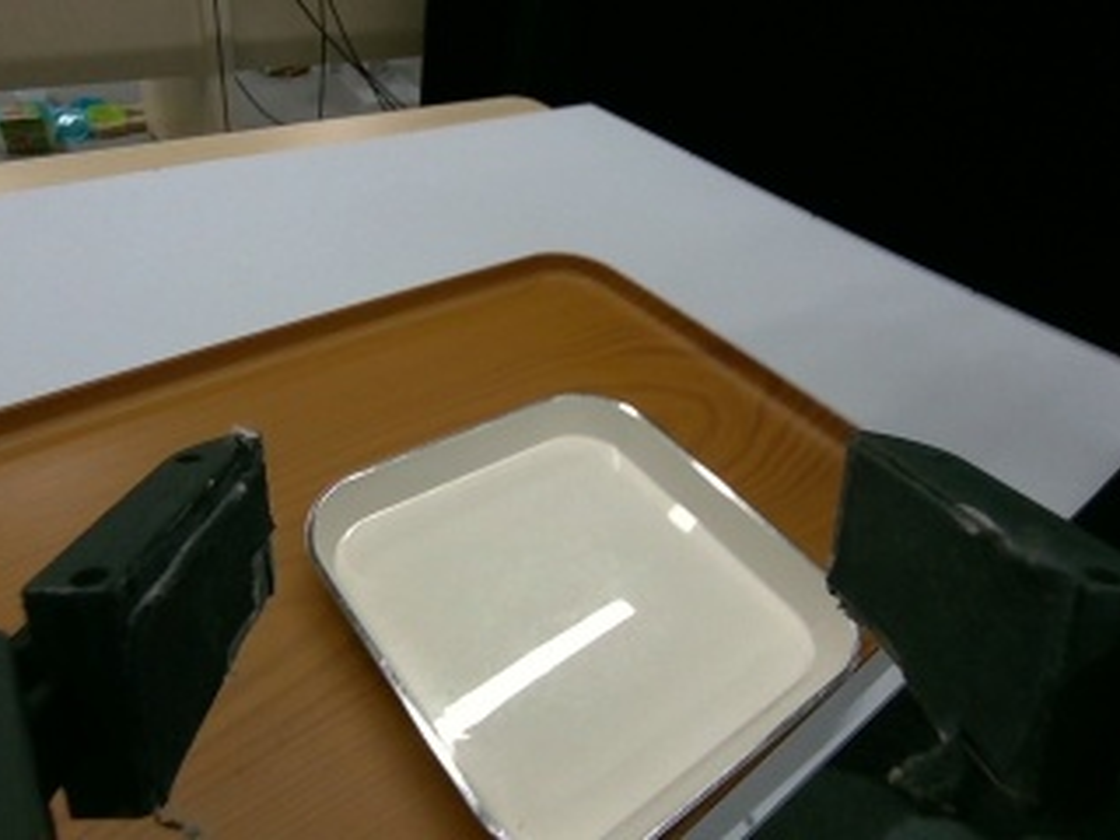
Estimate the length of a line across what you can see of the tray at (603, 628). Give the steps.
Real size ~ 15.5 cm
Edge pixels: (479, 428), (707, 789)
Size in pixels = sqrt((707 - 479)**2 + (789 - 428)**2) = 427 px
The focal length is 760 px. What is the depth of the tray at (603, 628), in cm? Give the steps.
Distance = focal length * real size / size in pixels = 760 * 15.5 / 427 = 27.6 cm
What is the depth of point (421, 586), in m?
0.27
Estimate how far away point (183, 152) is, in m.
0.60
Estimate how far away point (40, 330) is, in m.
0.36
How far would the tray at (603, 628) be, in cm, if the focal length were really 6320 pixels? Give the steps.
Distance = focal length * real size / size in pixels = 6320 * 15.5 / 427 = 229.4 cm
